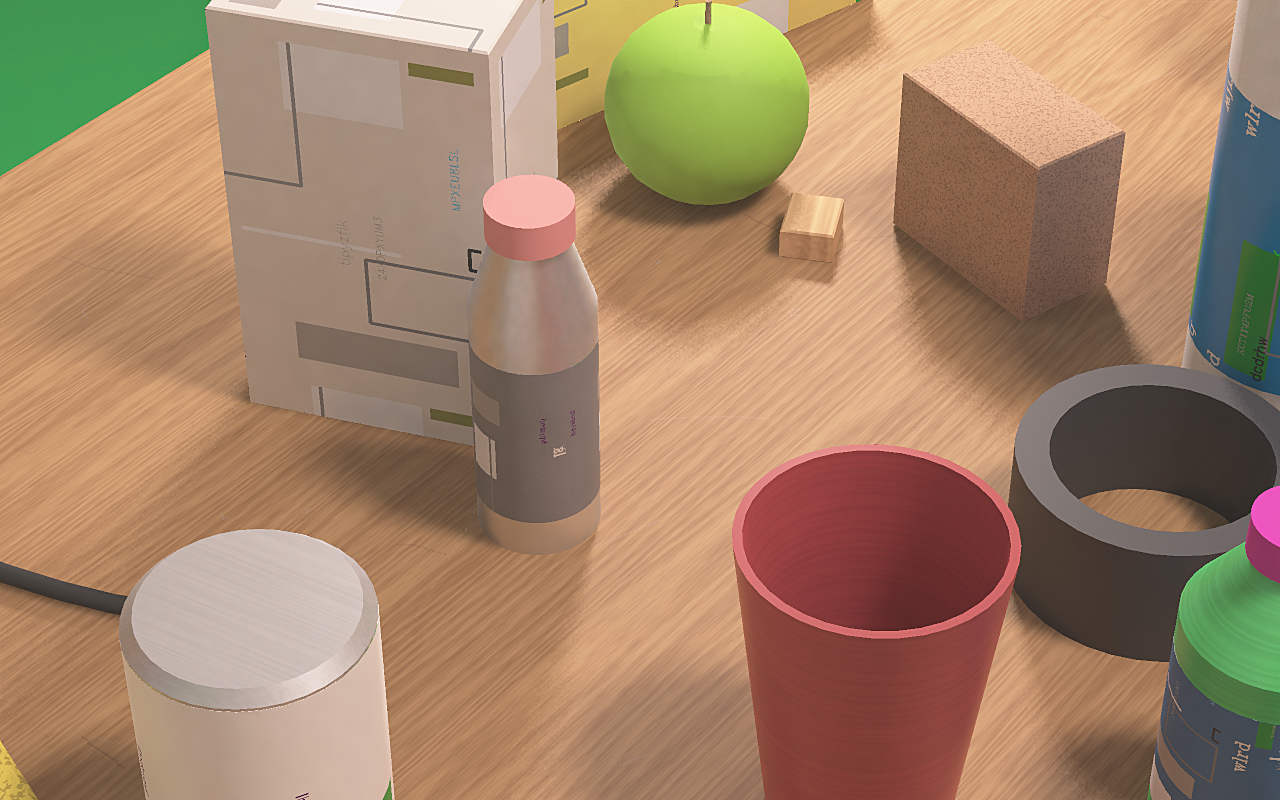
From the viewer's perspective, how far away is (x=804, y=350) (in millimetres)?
1077

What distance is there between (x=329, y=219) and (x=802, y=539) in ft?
0.728

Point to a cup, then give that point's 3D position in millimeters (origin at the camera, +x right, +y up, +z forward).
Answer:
[871,574], at (72, -54, 886)

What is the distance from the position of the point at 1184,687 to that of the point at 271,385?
0.373m

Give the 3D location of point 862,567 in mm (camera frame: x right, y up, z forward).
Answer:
(69, -52, 884)

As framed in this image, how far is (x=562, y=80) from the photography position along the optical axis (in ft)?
3.864

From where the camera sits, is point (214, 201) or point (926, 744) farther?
point (214, 201)

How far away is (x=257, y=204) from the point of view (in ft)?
3.254

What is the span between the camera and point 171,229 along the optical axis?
1138 mm

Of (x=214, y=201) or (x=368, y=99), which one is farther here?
(x=214, y=201)

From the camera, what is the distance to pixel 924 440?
3.401 ft

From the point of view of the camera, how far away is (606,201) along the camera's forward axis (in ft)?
3.782

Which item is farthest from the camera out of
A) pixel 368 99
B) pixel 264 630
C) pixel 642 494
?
pixel 642 494

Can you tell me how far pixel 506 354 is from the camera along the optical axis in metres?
0.934

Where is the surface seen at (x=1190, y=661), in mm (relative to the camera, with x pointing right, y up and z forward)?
(161, -76, 829)

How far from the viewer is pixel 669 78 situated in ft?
3.616

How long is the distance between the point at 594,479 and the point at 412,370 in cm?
8.4

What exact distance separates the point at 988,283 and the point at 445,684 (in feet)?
0.952
